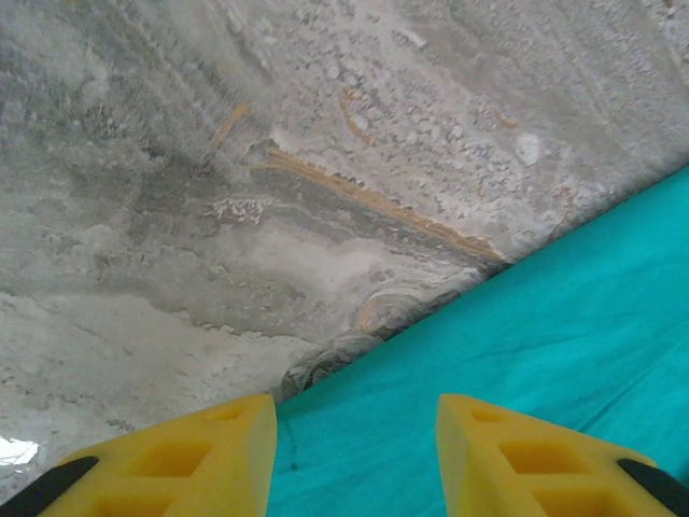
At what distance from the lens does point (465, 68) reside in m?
0.126

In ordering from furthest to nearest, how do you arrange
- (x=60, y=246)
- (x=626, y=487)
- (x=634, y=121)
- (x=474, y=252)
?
(x=634, y=121) > (x=474, y=252) > (x=60, y=246) > (x=626, y=487)

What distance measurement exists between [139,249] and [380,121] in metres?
0.071

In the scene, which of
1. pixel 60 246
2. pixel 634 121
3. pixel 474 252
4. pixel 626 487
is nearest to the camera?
pixel 626 487

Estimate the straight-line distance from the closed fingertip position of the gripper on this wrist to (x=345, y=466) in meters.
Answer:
0.039

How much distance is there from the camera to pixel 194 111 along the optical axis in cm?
9.9

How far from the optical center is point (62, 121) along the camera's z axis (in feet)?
0.292

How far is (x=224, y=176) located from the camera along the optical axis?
0.103 meters

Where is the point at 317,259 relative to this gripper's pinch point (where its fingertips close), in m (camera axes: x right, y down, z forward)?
(-0.010, -0.035, 0.023)

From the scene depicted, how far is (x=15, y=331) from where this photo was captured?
0.091 metres

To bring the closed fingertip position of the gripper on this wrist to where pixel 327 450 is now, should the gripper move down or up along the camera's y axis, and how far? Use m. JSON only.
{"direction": "down", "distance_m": 0.019}

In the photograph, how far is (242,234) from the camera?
10.7 centimetres

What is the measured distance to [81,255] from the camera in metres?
0.094

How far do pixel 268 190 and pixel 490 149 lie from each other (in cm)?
7.2

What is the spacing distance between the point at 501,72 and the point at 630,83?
0.061 meters

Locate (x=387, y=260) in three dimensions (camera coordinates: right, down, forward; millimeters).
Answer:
(11, 0, 124)

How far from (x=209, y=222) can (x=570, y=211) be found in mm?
123

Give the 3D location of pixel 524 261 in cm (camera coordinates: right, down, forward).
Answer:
(5.9, 0.1, 14.2)

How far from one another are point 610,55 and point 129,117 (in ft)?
0.516

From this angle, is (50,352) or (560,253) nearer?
(50,352)

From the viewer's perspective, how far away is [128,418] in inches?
4.02

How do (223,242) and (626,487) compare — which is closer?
(626,487)

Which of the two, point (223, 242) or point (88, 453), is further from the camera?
point (223, 242)

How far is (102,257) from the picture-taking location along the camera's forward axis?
0.095 meters

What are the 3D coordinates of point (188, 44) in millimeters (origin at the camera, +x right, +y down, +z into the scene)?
(-37, -49, 96)

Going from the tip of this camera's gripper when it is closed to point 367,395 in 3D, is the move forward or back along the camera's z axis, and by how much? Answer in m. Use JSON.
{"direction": "forward", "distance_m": 0.027}

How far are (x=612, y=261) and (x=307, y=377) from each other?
0.379 ft
